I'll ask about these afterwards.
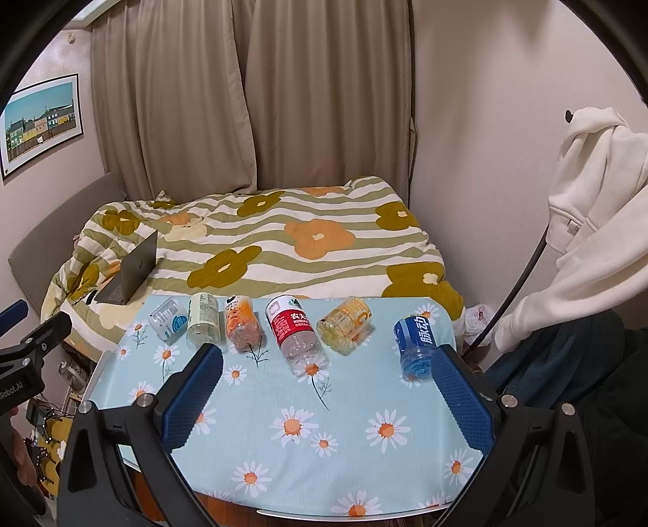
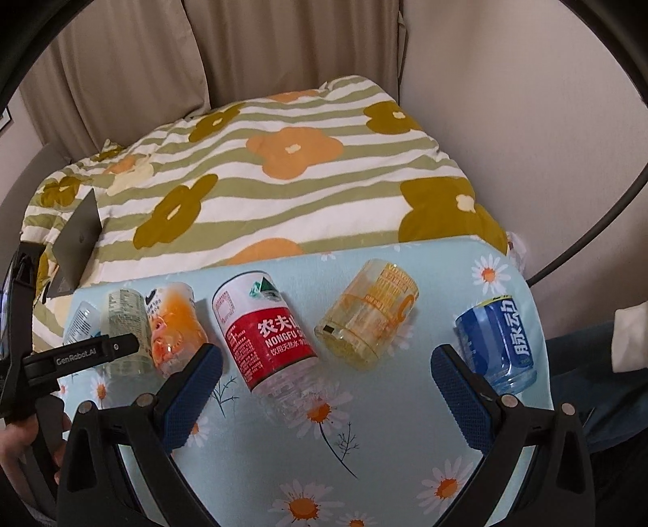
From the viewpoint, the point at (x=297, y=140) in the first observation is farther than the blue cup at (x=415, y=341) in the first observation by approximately 1044 mm.
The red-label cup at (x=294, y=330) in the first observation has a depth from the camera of 378 mm.
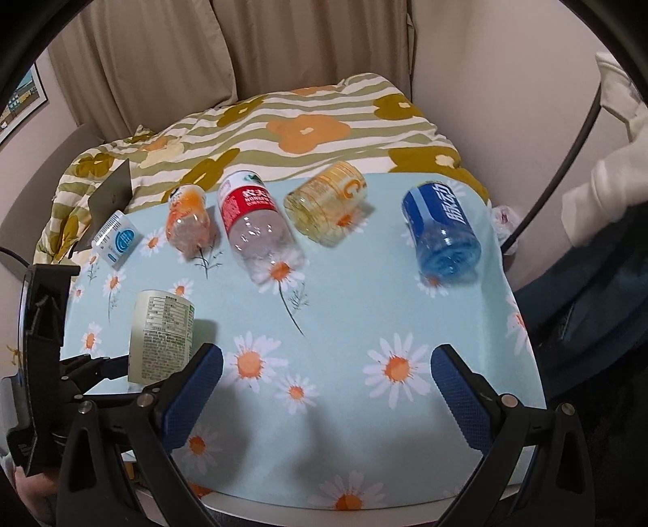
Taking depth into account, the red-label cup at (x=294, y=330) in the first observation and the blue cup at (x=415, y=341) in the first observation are 188 mm apart.
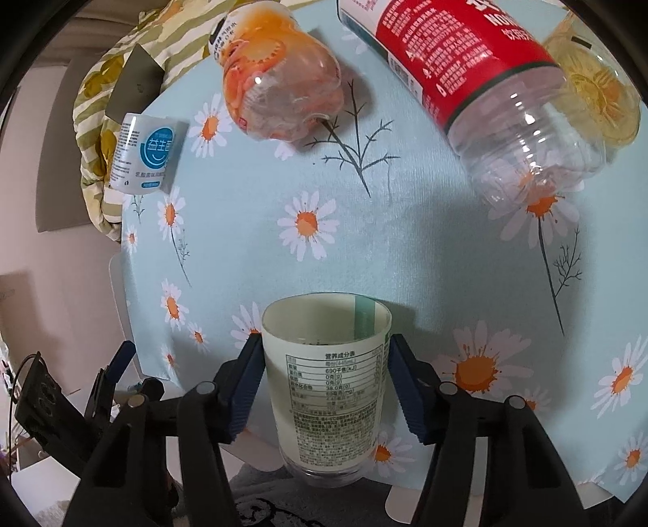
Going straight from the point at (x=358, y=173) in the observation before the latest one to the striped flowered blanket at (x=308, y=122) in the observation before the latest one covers 722 mm.
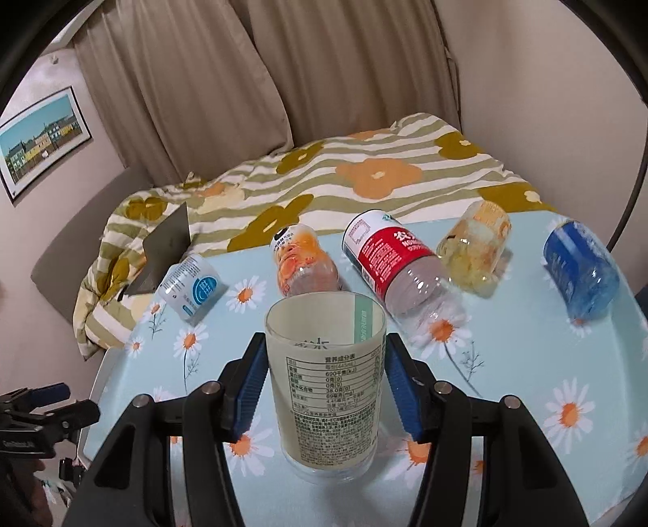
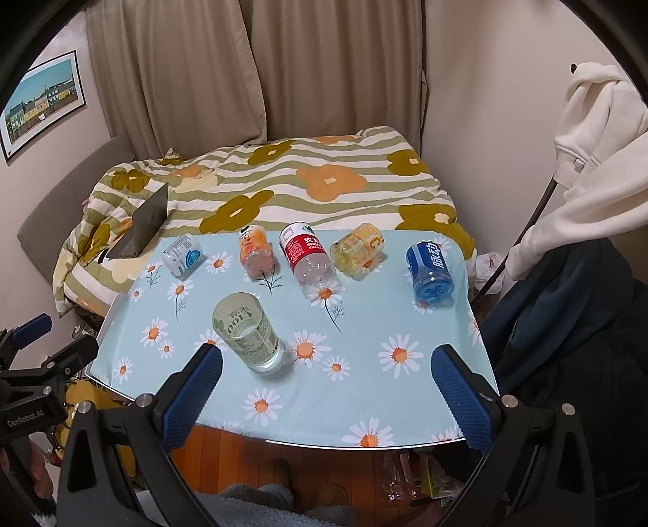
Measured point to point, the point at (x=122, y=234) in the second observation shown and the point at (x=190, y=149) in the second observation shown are 430 mm apart.
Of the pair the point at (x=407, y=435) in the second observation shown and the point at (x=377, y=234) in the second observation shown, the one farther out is the point at (x=377, y=234) in the second observation shown.
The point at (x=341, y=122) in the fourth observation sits 121 mm from the camera.
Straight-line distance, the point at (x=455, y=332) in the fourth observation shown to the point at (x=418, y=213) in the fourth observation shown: 66 mm.
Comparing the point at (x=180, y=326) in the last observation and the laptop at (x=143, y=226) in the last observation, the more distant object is the laptop at (x=143, y=226) in the last observation.
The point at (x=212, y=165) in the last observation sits 1217 mm from the camera.
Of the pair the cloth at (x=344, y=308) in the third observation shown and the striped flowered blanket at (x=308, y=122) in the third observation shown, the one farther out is the striped flowered blanket.
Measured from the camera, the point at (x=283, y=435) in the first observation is 302 mm away.
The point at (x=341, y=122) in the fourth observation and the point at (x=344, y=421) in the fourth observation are 153 mm apart.
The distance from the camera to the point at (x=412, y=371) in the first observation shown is 352 mm.
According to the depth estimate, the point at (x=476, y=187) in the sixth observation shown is 849 mm from the camera.
